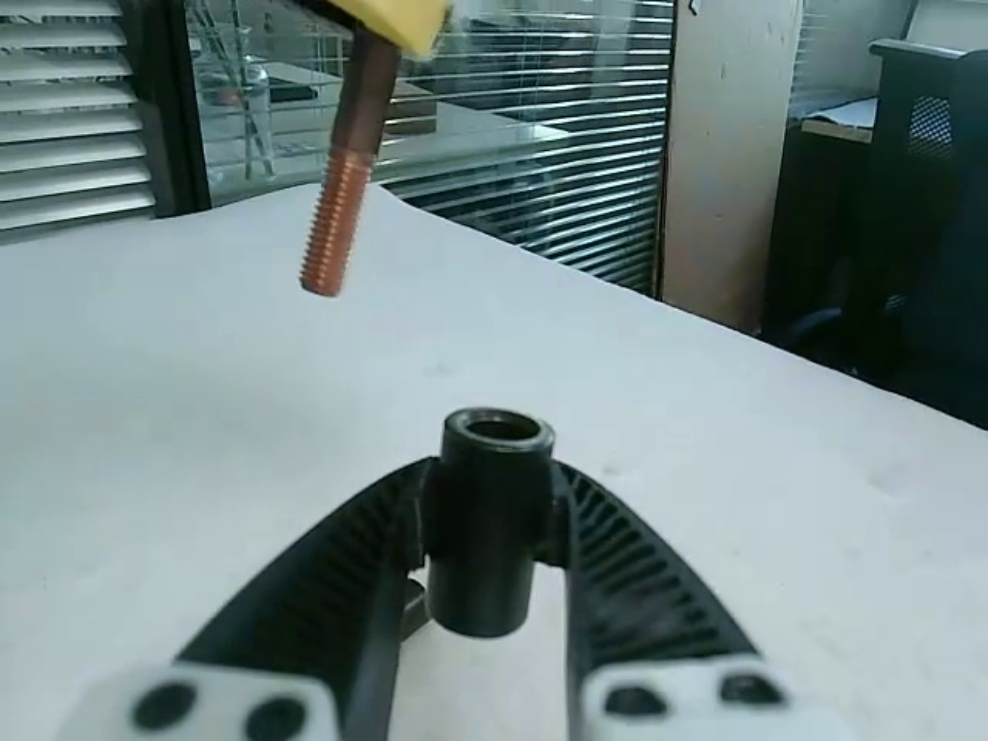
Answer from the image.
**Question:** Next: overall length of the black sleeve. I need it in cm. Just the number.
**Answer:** 4.2

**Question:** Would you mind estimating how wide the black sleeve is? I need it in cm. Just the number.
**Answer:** 2.2

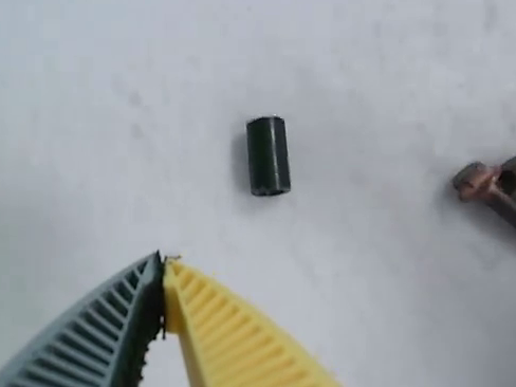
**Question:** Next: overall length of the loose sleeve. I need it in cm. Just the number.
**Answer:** 3.7

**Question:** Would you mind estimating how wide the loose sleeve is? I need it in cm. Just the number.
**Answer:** 1.9

